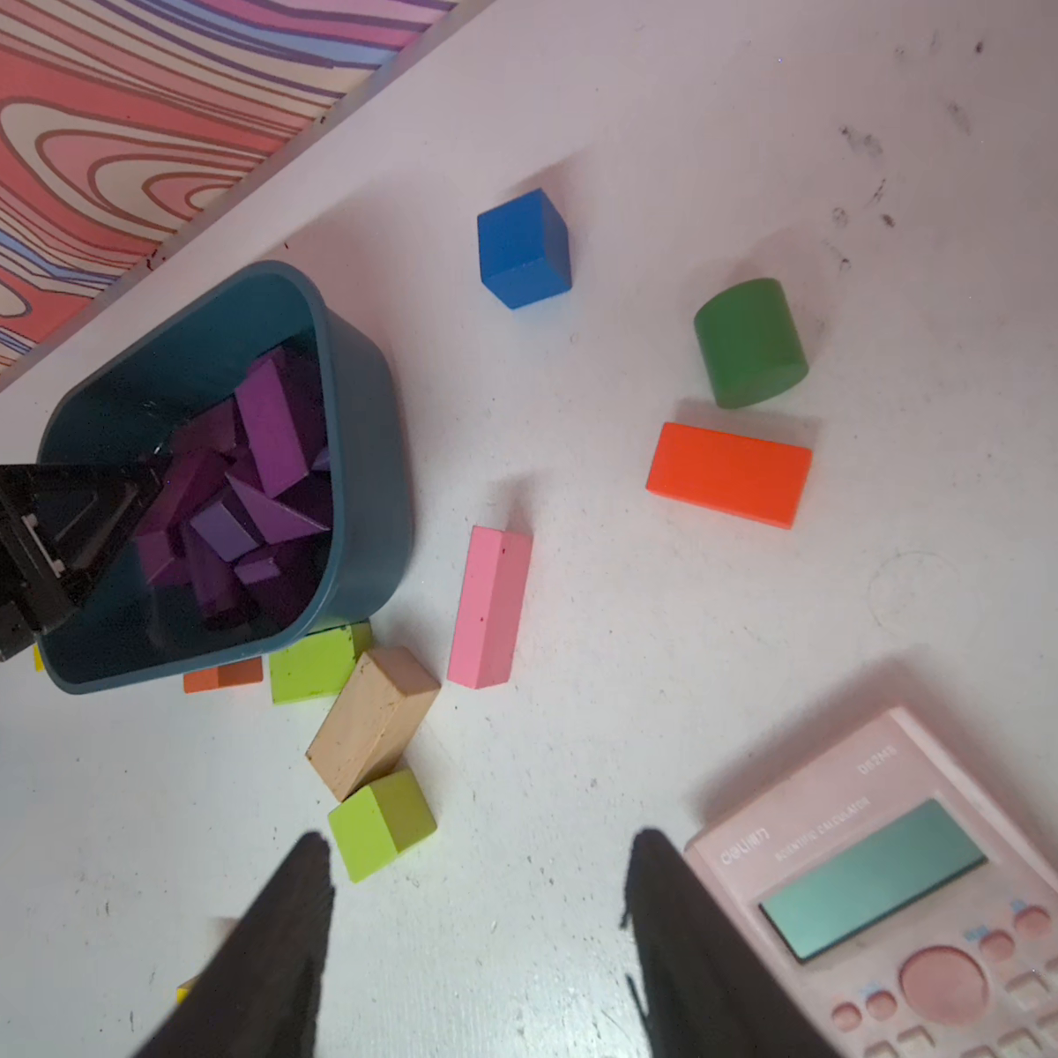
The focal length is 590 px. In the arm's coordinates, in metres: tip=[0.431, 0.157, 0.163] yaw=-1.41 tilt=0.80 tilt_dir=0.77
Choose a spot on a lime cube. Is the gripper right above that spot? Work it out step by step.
Lime cube: pixel (381, 823)
Where the gripper would land: (683, 734)
Error right in the image ≈ -0.122 m
Error up in the image ≈ -0.041 m
Image right, in the arm's axes = (cos(yaw), sin(yaw)) = (cos(-1.41), sin(-1.41)) = (0.160, -0.987)
Image up, in the arm's axes = (-sin(yaw), cos(yaw)) = (0.987, 0.160)
Move = error right · image right + error up · image up = -0.122 · (0.160, -0.987) + (-0.041) · (0.987, 0.160) = (-0.060, 0.114) m
New position = tip + move = (0.431, 0.157) + (-0.060, 0.114) = (0.371, 0.271) m
Length of the move = √((-0.060)² + 0.114²) = 0.129 m
Lined up (within 0.02 m)? 0.129 ≥ 0.02, so no
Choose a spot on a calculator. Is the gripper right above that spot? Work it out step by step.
Calculator: pixel (894, 878)
Where the gripper would land: (683, 734)
Error right in the image ≈ 0.062 m
Error up in the image ≈ -0.032 m
Image right, in the arm's axes = (cos(yaw), sin(yaw)) = (cos(-1.41), sin(-1.41)) = (0.160, -0.987)
Image up, in the arm's axes = (-sin(yaw), cos(yaw)) = (0.987, 0.160)
Move = error right · image right + error up · image up = 0.062 · (0.160, -0.987) + (-0.032) · (0.987, 0.160) = (-0.022, -0.066) m
New position = tip + move = (0.431, 0.157) + (-0.022, -0.066) = (0.409, 0.091) m
Length of the move = √((-0.022)² + (-0.066)²) = 0.070 m
Lined up (within 0.02 m)? 0.070 ≥ 0.02, so no
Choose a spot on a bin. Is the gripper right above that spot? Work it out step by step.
Bin: pixel (369, 475)
Where the gripper would land: (683, 734)
Error right in the image ≈ -0.123 m
Error up in the image ≈ 0.100 m
Image right, in the arm's axes = (cos(yaw), sin(yaw)) = (cos(-1.41), sin(-1.41)) = (0.160, -0.987)
Image up, in the arm's axes = (-sin(yaw), cos(yaw)) = (0.987, 0.160)
Move = error right · image right + error up · image up = -0.123 · (0.160, -0.987) + 0.100 · (0.987, 0.160) = (0.079, 0.137) m
New position = tip + move = (0.431, 0.157) + (0.079, 0.137) = (0.510, 0.294) m
Length of the move = √(0.079² + 0.137²) = 0.158 m
Lined up (within 0.02 m)? 0.158 ≥ 0.02, so no
